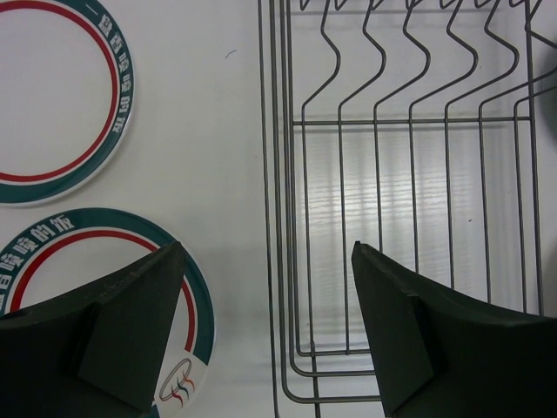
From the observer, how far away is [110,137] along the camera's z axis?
0.291m

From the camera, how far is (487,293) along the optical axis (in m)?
0.301

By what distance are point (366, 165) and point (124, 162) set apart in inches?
8.36

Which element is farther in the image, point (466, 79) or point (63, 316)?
point (466, 79)

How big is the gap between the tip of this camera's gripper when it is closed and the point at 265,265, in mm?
151

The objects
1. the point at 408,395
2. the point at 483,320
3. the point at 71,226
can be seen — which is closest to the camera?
the point at 483,320

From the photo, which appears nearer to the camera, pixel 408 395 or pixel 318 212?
pixel 408 395

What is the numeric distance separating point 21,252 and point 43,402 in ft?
0.932

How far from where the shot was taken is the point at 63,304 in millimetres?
82

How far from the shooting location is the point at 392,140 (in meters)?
0.304

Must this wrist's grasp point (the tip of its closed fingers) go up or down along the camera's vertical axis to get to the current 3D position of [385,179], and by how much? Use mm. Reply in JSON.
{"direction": "up", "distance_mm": 45}

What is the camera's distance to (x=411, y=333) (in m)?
0.084

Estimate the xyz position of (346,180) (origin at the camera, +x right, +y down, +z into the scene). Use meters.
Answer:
(0.057, -0.025, 0.302)

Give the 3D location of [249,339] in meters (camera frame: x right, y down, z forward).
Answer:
(-0.028, 0.112, 0.295)

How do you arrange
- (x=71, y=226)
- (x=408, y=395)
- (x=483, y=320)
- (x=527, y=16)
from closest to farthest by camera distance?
(x=483, y=320) → (x=408, y=395) → (x=71, y=226) → (x=527, y=16)

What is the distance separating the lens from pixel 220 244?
296mm

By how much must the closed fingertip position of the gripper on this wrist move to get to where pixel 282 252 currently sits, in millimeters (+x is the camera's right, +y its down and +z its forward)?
(7, 19, 149)

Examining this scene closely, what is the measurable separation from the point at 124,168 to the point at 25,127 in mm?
93

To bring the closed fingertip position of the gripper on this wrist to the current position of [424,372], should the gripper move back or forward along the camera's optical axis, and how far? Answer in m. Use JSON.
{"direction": "back", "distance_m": 0.072}

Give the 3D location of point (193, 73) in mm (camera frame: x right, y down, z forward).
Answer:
(-78, -120, 301)

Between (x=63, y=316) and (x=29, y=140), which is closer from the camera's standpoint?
(x=63, y=316)

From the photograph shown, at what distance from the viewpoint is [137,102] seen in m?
0.298

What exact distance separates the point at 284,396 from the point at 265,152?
0.213 metres

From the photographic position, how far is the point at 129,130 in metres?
0.298

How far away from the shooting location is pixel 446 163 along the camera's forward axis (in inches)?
12.00

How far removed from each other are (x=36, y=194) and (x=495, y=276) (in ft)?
1.338

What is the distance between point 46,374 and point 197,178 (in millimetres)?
244
